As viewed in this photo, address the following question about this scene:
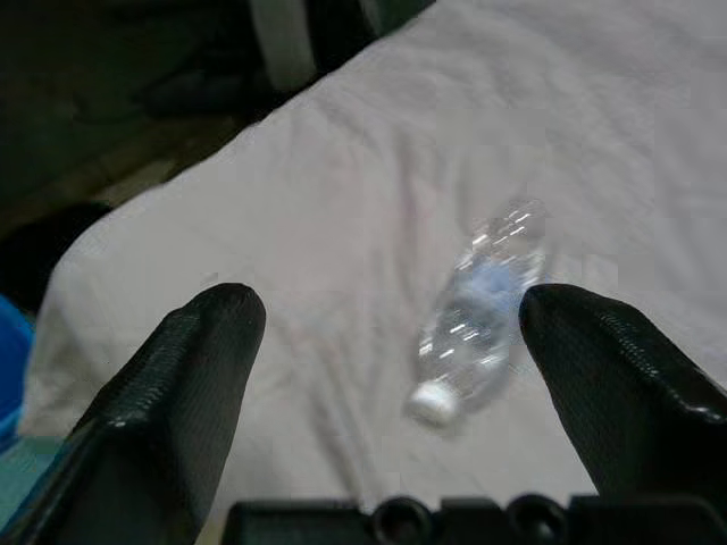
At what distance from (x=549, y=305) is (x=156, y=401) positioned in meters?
0.072

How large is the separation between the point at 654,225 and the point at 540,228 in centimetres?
9.3

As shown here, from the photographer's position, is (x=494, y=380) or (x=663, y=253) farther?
(x=663, y=253)

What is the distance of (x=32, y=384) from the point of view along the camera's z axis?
39.0cm

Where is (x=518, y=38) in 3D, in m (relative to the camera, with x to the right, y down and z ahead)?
(0.216, -0.320, 0.640)

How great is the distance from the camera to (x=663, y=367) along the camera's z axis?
6.5 cm

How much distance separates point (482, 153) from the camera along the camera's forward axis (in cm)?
47.1

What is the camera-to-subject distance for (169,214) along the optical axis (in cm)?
46.7

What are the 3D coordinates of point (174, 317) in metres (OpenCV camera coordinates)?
(-0.033, 0.009, 0.080)

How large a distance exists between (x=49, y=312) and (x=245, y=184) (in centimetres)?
21.3

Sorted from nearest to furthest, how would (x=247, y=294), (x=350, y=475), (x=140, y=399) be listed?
(x=140, y=399)
(x=247, y=294)
(x=350, y=475)

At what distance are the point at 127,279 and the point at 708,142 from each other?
0.561 meters

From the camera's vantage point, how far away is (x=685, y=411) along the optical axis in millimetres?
59

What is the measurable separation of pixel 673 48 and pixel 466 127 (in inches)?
12.00

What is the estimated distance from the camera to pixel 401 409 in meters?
0.296

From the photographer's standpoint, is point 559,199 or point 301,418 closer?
point 301,418

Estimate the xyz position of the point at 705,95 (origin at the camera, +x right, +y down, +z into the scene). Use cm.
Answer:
(37.0, -18.5, 49.7)

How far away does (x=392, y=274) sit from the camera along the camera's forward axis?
1.224 feet

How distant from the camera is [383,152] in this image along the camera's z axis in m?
0.489

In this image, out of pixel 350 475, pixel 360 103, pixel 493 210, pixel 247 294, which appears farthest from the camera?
pixel 360 103

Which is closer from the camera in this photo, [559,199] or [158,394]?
[158,394]

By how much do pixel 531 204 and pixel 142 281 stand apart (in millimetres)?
350

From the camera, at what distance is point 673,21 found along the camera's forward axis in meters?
0.619
